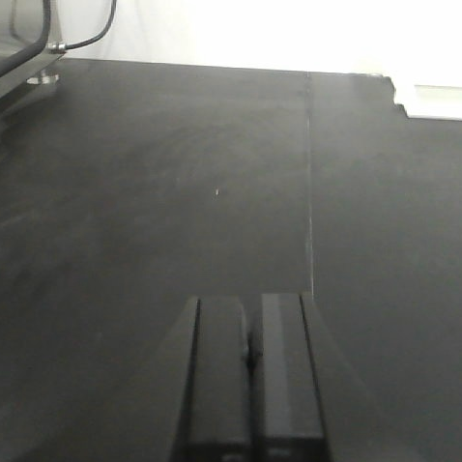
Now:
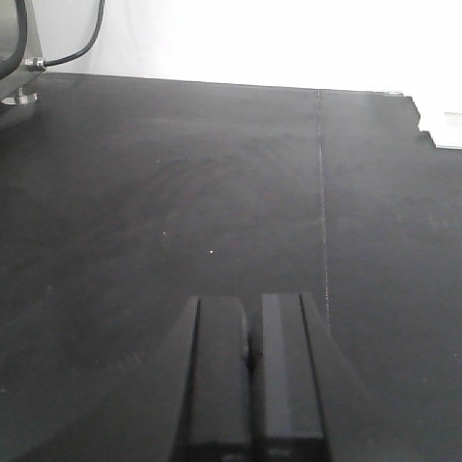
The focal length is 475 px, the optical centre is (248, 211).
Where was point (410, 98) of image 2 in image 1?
[388, 78]
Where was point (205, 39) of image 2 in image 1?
[207, 26]
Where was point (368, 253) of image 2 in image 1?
[345, 193]
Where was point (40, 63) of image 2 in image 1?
[61, 46]
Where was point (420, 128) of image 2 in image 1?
[395, 101]
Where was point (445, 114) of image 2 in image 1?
[415, 87]
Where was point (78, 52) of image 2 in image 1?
[95, 37]
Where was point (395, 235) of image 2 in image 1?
[368, 180]
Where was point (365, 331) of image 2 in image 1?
[339, 243]
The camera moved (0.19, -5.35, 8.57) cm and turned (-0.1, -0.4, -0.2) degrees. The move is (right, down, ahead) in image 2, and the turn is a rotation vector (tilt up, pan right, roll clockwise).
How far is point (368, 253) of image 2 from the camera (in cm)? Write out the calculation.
Match in image 1: (345, 193)
Lens distortion: small
Corrected for the turn = (345, 193) rotated by (0.1, 0.4, 0.2) degrees = (349, 192)
Shift in y = 192 - 253 = -61 px
Pixels from centre = 192 - 211 = -19 px
Depth = (focal length * move down - pixels from centre * move ahead) / shift = (475 * (-5.35) - (-19) * 8.57) / (-61) = (-2541.25 - (-162.83)) / (-61) = -2378.42 / (-61) = 39.0 cm
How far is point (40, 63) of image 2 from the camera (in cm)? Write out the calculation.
Match in image 1: (61, 46)
Lens distortion: small
Corrected for the turn = (61, 46) rotated by (0.1, 0.4, 0.2) degrees = (65, 45)
Shift in x = 65 - 40 = 25 px
Pixels from centre = 65 - 248 = -183 px
Depth = (focal length * move right - pixels from centre * move ahead) / shift = (475 * 0.19 - (-183) * 8.57) / 25 = (90.25 - (-1568.31)) / 25 = 1658.56 / 25 = 66.3 cm
